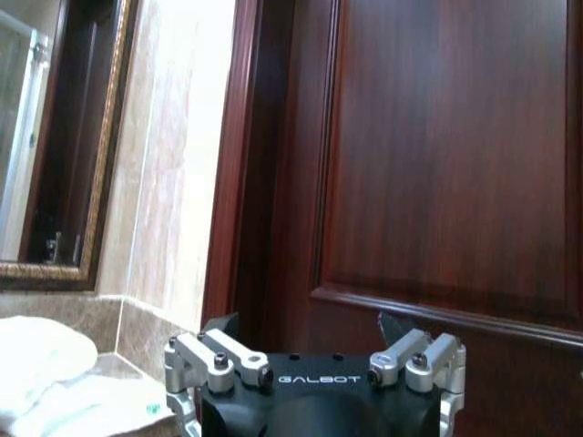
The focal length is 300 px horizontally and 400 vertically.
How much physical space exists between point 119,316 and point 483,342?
863mm

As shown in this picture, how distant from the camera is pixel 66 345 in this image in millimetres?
583

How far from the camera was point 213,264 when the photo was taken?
0.617m

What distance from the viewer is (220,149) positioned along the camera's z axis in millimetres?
649

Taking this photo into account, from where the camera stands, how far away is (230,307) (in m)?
0.594

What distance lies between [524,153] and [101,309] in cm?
95.6

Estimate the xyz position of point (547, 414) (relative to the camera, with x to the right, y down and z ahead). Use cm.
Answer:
(31.1, 17.6, 36.1)

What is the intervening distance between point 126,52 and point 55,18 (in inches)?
47.47

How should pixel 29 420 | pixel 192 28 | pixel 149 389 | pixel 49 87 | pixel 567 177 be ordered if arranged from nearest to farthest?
pixel 567 177 < pixel 29 420 < pixel 149 389 < pixel 192 28 < pixel 49 87

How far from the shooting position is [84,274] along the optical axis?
2.479ft

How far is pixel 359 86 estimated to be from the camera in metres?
0.592

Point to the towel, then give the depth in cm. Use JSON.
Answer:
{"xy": [55, 378], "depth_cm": 52.4}

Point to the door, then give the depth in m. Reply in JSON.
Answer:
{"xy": [455, 156], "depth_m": 0.467}

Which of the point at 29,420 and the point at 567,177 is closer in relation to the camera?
the point at 567,177

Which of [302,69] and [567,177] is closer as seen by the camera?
[567,177]

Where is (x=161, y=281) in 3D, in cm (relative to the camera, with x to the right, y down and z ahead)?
(-33.9, 11.1, 75.6)

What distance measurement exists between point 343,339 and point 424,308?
0.148 meters

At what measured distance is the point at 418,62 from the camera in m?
0.525

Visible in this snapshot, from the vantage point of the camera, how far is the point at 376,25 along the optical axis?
1.922ft
